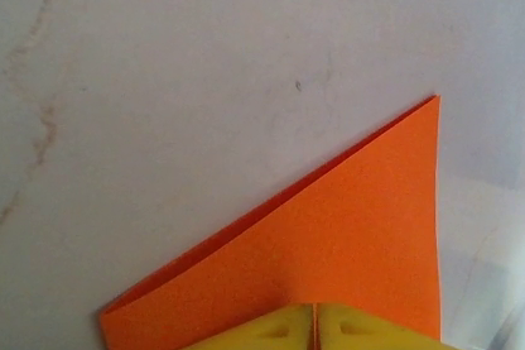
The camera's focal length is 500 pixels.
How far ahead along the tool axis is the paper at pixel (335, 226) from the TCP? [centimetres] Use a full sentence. Only counting the approach direction, the paper at pixel (335, 226) is forward of the fingertip plane by 1.8 cm.
